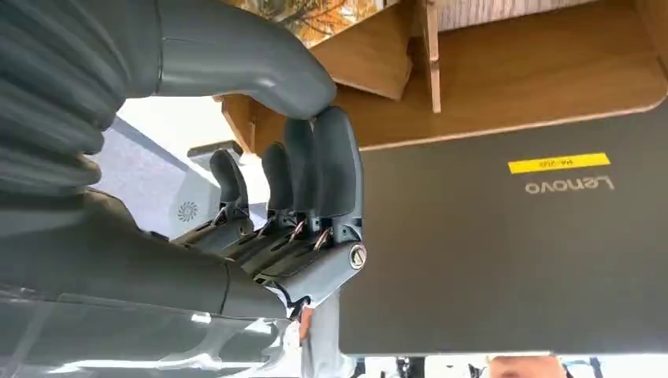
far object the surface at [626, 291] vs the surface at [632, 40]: the surface at [626, 291]
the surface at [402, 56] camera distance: 17.7 cm
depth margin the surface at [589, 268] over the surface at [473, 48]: 4.9 cm
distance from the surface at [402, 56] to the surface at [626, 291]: 21.1 cm
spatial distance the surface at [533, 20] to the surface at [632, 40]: 4.6 cm
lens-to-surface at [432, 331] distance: 22.9 cm
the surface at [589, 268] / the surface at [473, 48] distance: 17.3 cm
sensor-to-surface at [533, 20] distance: 18.2 cm
